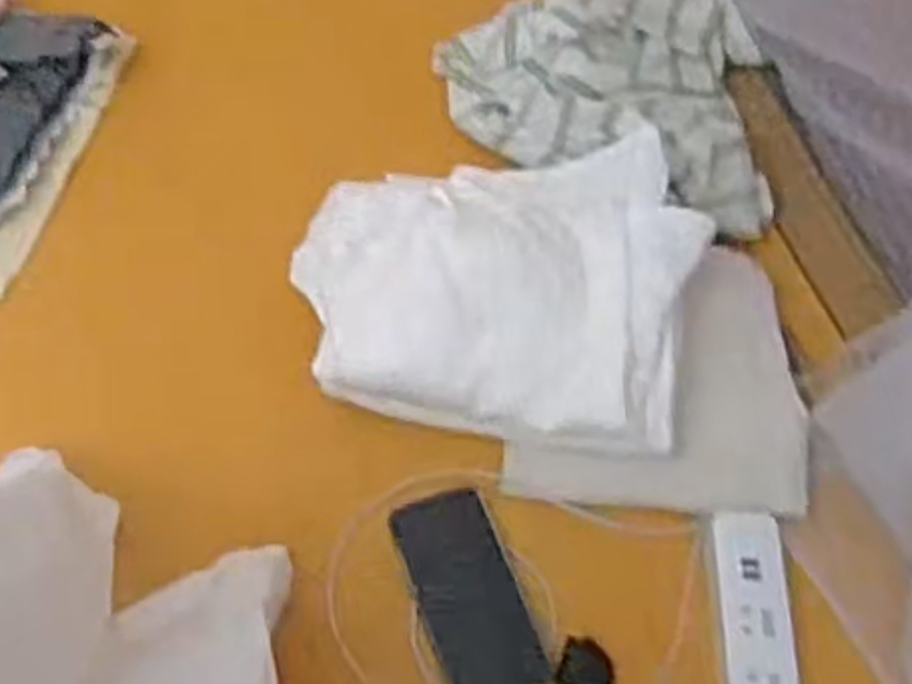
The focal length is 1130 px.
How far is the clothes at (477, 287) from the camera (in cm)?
87.4
